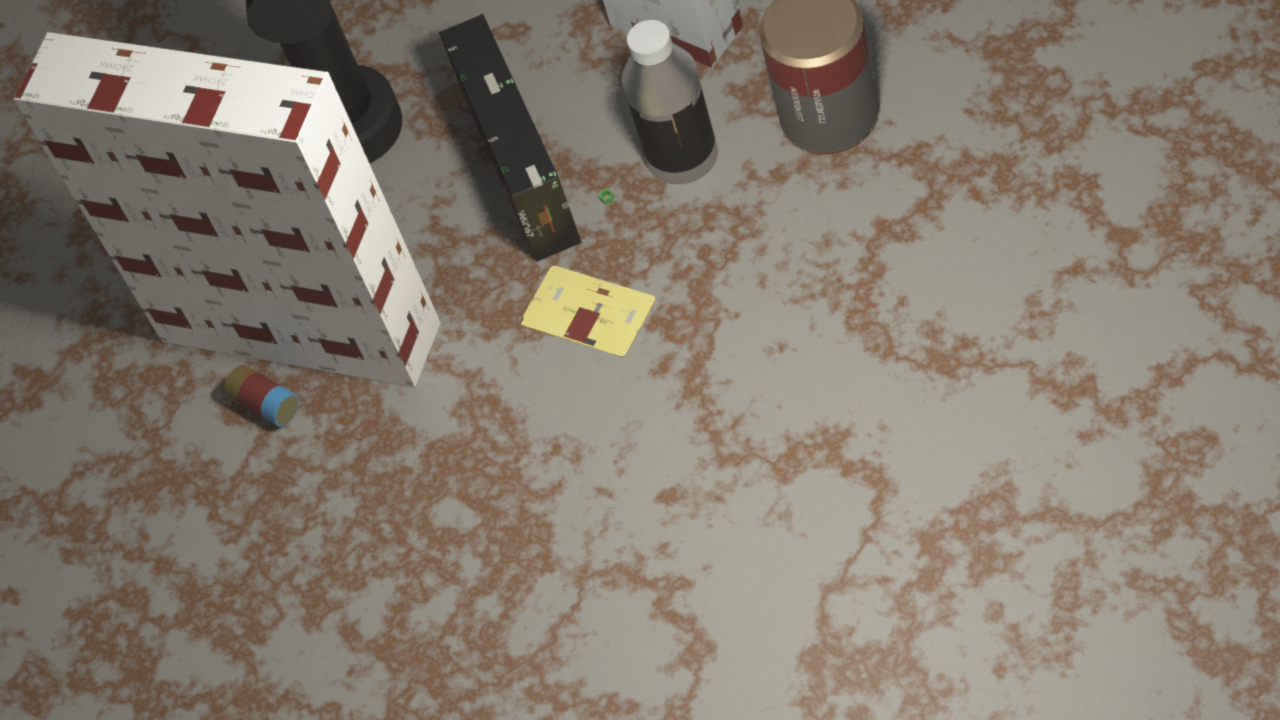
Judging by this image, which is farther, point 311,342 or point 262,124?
point 311,342

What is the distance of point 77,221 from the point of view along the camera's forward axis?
2.129 m

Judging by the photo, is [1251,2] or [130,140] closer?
[130,140]

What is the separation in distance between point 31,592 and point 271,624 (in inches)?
7.23

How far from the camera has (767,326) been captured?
1.963 metres

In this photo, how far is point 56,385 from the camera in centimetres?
205.0

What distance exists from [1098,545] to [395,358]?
1.667 feet

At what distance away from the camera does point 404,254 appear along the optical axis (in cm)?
193.2

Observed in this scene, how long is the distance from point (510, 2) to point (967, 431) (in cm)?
53.7

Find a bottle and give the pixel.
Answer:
[668,106]

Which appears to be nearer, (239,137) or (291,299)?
(239,137)

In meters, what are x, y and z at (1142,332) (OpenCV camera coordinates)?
(0.345, -0.019, 1.905)

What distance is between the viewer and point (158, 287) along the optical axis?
1977 mm

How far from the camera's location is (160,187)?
1.847m

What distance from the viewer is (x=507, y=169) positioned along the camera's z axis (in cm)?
197.2

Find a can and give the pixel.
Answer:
(820, 72)

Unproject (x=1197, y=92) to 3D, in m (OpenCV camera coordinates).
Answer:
(0.402, -0.193, 2.002)

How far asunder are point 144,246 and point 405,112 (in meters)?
0.280

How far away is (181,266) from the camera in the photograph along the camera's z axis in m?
1.937
